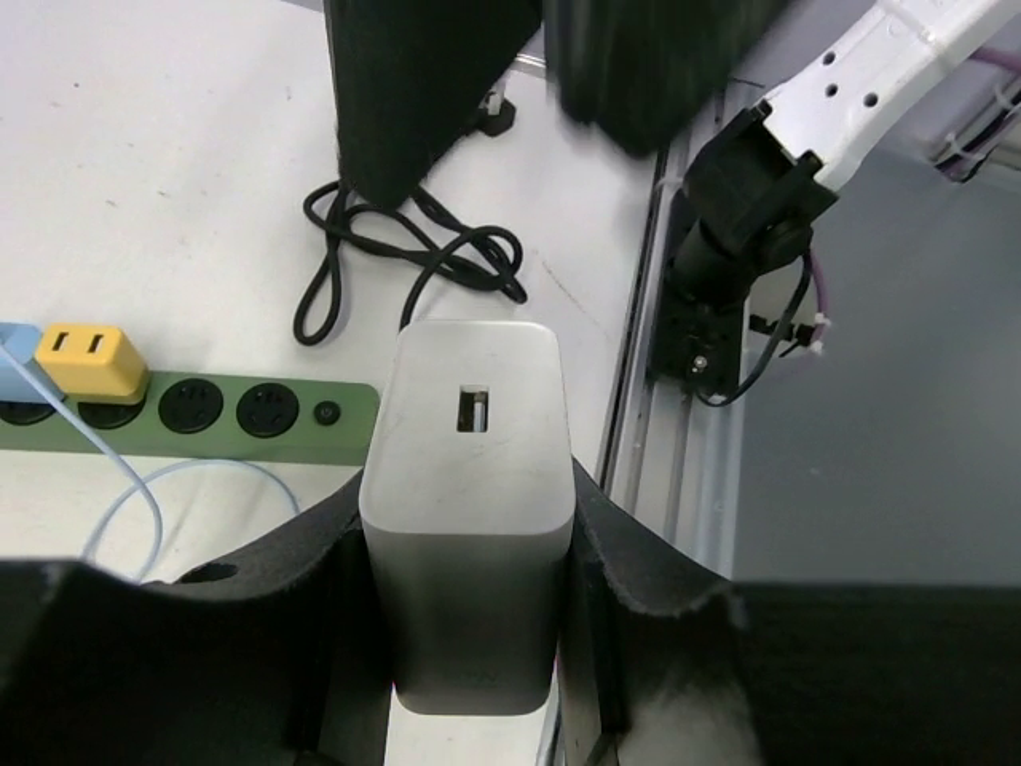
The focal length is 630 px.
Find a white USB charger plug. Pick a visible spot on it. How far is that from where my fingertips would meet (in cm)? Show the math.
Where the fingertips would meet: at (483, 461), depth ≈ 14.9 cm
White USB charger plug: at (463, 479), depth ≈ 9.1 cm
Forward = object depth - fingertip depth = 9.1 - 14.9 = -5.8 cm
Right of the fingertips ≈ -0.1 cm
Down from the fingertips ≈ -0.4 cm
Straight-line distance = sqrt(forward^2 + right^2 + down^2) = sqrt((-5.8)^2 + (-0.1)^2 + (-0.4)^2) = 5.8 cm
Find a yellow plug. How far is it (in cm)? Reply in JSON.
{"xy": [91, 359], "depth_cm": 32.6}
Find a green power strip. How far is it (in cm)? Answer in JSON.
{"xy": [208, 412], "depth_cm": 37.3}
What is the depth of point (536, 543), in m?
0.086
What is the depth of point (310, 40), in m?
0.588
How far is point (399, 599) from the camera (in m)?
0.094
